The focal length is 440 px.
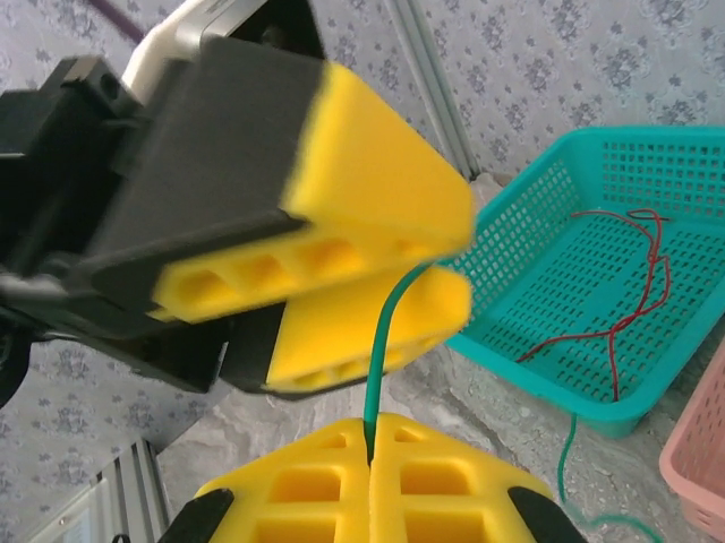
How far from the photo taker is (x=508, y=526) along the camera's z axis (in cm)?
5.5

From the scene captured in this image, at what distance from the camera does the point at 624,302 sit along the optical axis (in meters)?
0.46

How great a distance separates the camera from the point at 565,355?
45.0 centimetres

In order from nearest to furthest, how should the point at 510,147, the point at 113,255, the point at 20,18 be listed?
the point at 113,255, the point at 20,18, the point at 510,147

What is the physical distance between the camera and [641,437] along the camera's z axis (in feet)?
1.20

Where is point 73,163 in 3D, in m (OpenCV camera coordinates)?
(-0.060, -0.022, 0.090)

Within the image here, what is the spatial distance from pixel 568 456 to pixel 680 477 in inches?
4.87

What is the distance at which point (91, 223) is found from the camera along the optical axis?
0.296 ft

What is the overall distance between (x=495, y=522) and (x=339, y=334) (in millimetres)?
79

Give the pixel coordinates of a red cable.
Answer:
[628,320]

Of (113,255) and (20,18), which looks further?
(20,18)

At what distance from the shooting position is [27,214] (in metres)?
0.09

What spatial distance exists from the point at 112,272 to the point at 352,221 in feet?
0.13

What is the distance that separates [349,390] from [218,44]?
1.651ft

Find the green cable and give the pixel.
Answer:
(380, 352)

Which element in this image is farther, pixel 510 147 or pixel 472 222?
pixel 510 147

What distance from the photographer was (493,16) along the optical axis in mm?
597

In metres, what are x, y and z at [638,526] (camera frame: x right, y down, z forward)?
(0.203, 0.189, 0.324)

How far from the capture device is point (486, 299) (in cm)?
53.2
